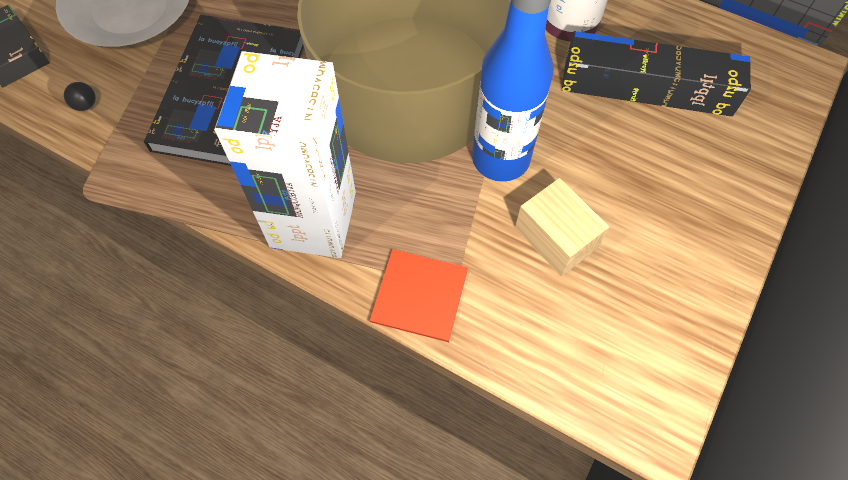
Say how far the ball at pixel (79, 96) is from pixel (807, 450). I need it in cm. 70.5
Compute the depth of pixel (379, 347) in camera coordinates. I need it in cm. 125.8
what is distance of the block at pixel (560, 226) to the camera
I need it in cm. 62.0
how far behind the box at pixel (290, 151), depth-wise, is the ball at pixel (79, 96)? I need it in cm. 21.3
Which one is deeper in the image, pixel (807, 450) or pixel (713, 53)? pixel (713, 53)
How far from the camera would you say pixel (27, 150) is? I need it in cm. 144.4
depth of pixel (567, 268)
I need it in cm. 63.7
